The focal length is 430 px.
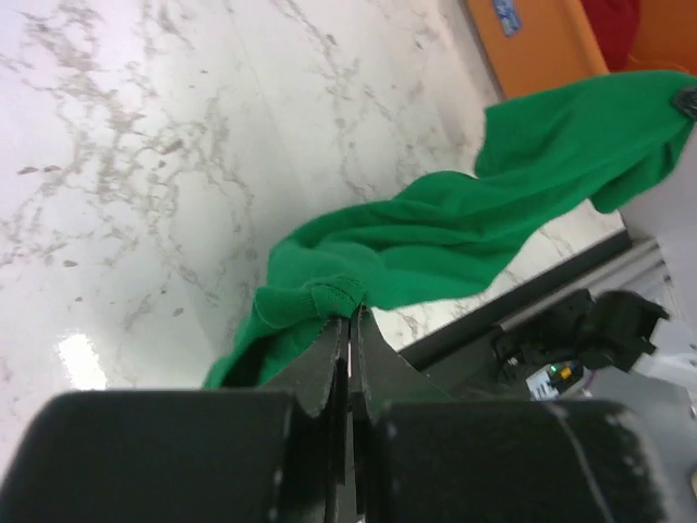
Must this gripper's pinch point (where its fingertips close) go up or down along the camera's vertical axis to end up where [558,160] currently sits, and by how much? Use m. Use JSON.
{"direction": "up", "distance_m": 0.095}

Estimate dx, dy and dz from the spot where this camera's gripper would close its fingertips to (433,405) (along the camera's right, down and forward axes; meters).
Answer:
(0.008, -0.007, -0.116)

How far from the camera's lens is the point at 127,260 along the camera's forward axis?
40.7 cm

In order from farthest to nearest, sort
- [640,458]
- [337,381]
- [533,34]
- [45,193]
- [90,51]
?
[533,34]
[90,51]
[45,193]
[337,381]
[640,458]

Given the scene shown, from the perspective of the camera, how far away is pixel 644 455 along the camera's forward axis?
31 mm

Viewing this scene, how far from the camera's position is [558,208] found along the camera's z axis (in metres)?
0.317

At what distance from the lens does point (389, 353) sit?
0.101m

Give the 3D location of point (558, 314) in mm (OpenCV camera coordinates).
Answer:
(274, 69, 571)

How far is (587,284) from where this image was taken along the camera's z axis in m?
0.651

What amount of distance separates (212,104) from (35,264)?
0.759 ft

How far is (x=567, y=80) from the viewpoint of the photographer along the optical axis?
0.505 meters

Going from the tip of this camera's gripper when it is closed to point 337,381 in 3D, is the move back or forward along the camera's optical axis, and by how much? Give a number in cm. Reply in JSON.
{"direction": "back", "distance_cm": 6.2}

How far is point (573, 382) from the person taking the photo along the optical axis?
62.5 centimetres

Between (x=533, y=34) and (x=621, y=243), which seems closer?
(x=533, y=34)

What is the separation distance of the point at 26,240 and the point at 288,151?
265 mm

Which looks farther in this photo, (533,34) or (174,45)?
(533,34)

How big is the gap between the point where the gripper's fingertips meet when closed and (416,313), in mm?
390

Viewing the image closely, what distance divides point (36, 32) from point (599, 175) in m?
0.513

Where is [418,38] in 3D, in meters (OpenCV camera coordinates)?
(0.087, -0.305, 0.576)

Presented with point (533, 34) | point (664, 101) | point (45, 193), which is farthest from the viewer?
point (533, 34)

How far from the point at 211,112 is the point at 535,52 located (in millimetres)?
399

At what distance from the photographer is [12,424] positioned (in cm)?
35.9

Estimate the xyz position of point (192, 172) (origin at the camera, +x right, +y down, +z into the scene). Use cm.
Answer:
(-16.8, -9.4, 44.0)

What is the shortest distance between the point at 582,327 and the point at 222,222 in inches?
16.94

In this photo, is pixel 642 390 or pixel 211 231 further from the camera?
pixel 642 390

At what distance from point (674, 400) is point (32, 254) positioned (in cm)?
91.6

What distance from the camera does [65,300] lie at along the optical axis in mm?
384
